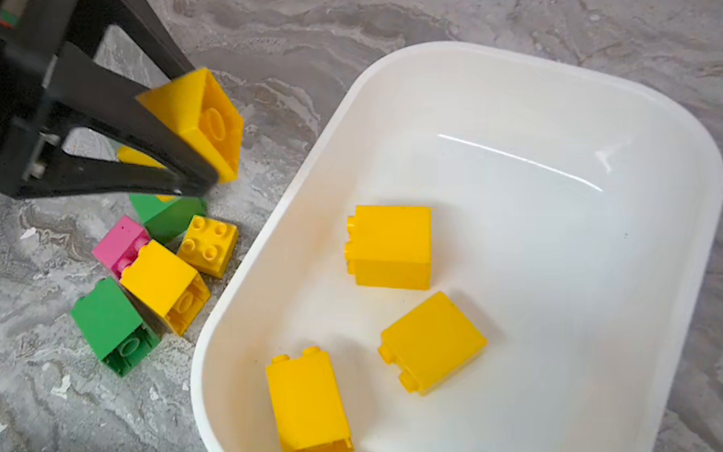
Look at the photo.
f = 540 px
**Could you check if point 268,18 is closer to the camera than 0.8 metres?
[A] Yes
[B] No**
[A] Yes

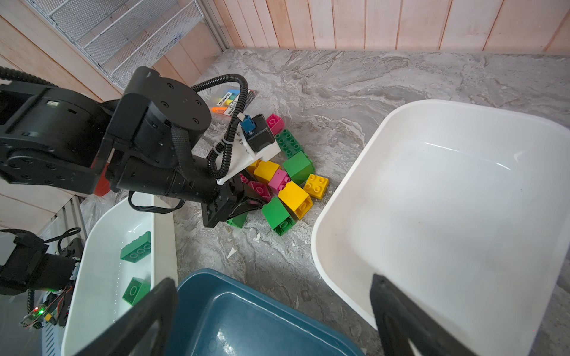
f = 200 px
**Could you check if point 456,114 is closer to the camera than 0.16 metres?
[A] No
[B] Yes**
[A] No

